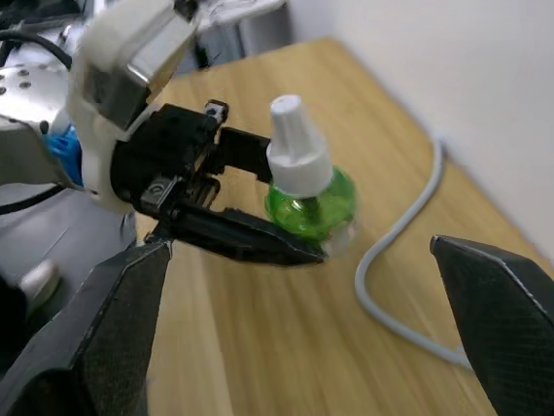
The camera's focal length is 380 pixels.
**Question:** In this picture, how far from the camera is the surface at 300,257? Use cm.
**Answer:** 19.5 centimetres

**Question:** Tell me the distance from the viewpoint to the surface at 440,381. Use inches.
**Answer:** 9.9 inches

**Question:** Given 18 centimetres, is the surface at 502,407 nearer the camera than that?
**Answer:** yes

